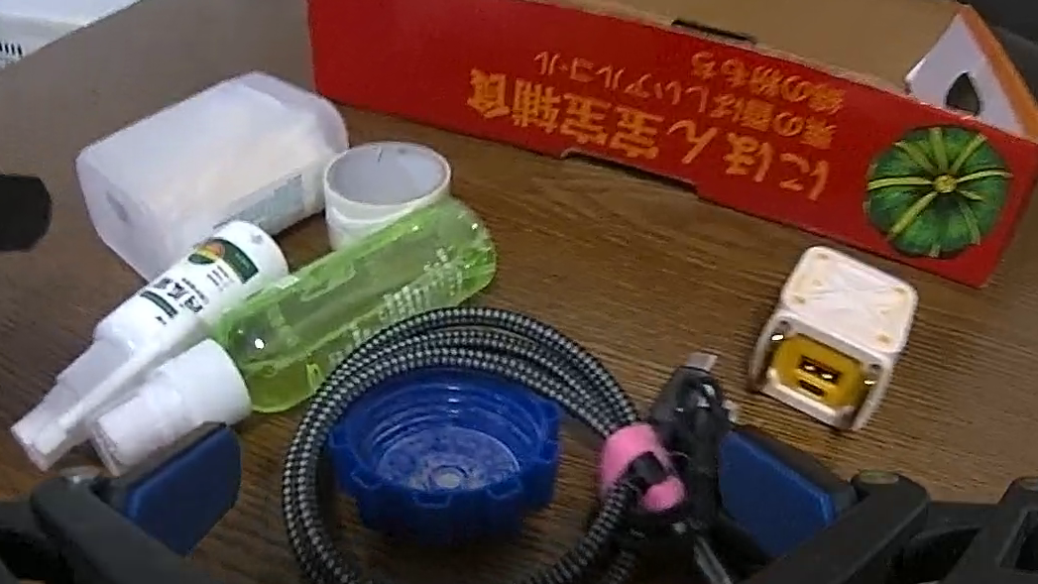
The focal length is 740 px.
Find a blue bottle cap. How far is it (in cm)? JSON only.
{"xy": [444, 455], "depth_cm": 16.0}
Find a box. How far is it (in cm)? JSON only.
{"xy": [819, 96], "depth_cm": 24.8}
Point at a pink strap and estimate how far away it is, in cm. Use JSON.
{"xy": [632, 441], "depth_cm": 15.5}
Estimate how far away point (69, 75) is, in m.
0.39
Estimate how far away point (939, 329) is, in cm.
23.8
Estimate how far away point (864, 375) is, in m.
0.19
